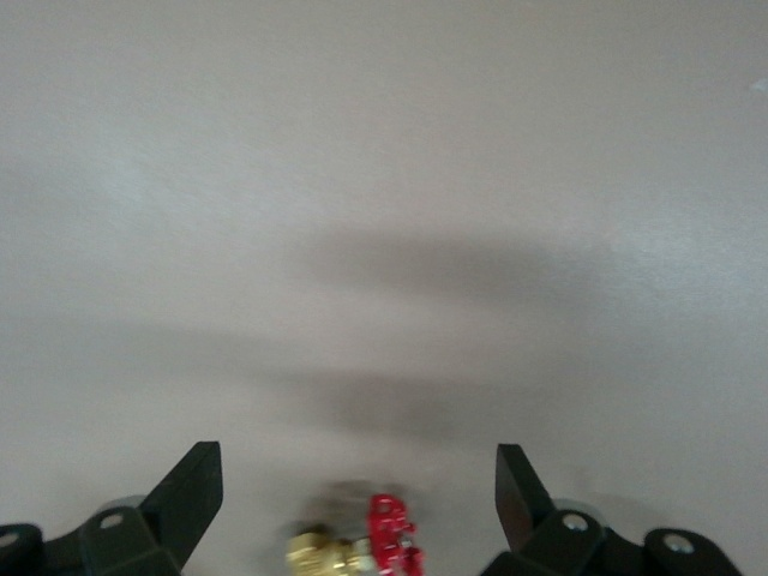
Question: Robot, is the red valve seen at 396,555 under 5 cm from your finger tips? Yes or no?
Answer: no

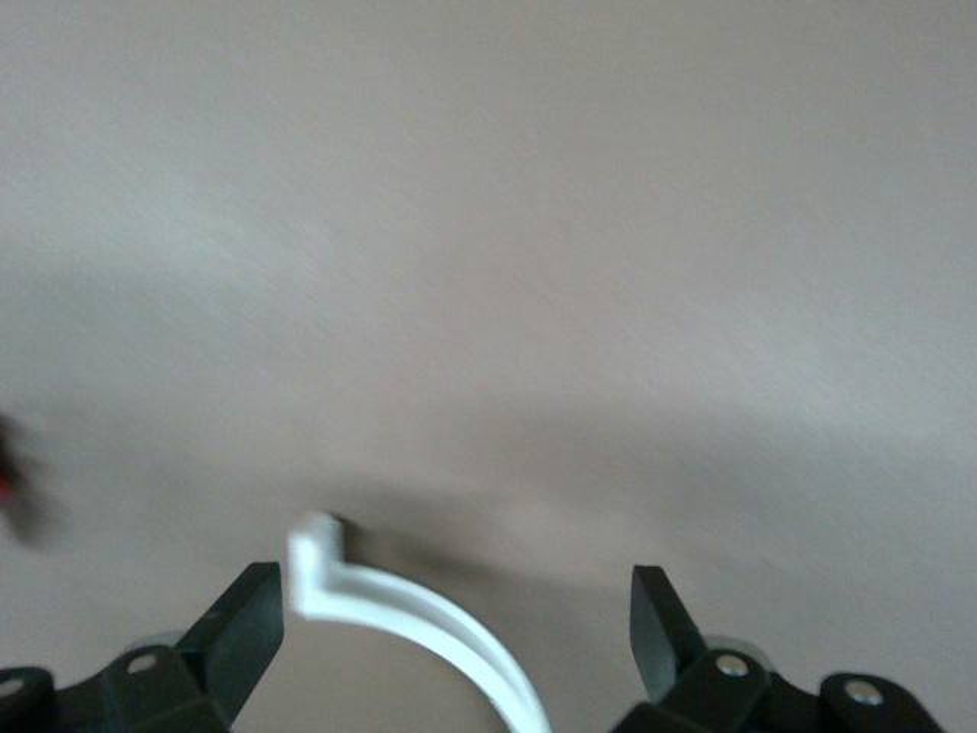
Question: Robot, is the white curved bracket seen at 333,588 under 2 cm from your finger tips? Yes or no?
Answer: no

